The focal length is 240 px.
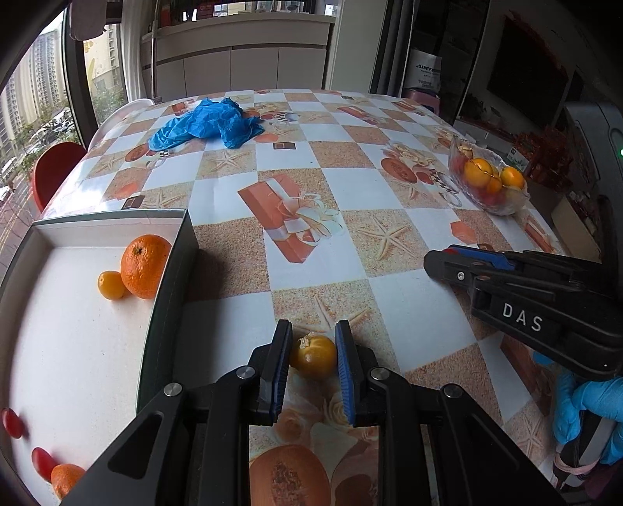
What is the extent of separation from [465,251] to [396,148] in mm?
208

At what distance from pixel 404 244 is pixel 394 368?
9.8cm

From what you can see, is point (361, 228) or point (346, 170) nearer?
point (361, 228)

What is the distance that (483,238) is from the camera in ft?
0.657

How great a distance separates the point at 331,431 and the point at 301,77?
164.7cm

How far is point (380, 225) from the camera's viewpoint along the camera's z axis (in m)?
0.190

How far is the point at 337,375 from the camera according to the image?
11.8 cm

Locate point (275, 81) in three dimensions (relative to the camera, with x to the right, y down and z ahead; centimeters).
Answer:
(-24.1, -114.4, 114.9)

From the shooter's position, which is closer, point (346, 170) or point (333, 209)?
point (333, 209)

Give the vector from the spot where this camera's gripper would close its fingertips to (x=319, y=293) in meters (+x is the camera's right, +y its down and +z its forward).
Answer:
(0.004, -0.018, 0.017)

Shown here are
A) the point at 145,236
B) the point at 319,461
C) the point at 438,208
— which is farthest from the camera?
the point at 438,208

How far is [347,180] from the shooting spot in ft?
0.731

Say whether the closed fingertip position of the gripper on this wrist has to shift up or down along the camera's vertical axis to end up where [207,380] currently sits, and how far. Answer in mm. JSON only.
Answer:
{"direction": "down", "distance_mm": 26}

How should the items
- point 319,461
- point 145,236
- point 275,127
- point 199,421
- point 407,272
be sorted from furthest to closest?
point 275,127, point 407,272, point 145,236, point 319,461, point 199,421

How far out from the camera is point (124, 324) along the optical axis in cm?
11.4

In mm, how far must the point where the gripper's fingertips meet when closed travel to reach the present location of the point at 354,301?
32

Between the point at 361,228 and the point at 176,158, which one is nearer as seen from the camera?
the point at 361,228

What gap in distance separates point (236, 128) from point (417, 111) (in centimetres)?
44.0

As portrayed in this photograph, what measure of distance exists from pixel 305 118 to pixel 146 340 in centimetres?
36.0

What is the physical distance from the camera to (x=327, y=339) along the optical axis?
11.4cm

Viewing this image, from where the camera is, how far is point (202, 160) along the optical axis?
8.98 inches

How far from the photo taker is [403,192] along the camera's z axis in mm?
223

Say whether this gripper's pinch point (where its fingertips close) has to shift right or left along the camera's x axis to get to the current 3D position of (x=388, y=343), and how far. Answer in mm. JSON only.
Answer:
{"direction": "right", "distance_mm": 44}

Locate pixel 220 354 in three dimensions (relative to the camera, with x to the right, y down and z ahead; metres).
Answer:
(-0.051, 0.048, 0.118)

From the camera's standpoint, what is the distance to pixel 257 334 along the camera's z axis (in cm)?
12.8

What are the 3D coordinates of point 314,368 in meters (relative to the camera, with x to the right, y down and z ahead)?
(0.000, 0.048, 0.106)

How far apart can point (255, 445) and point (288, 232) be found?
0.140 meters
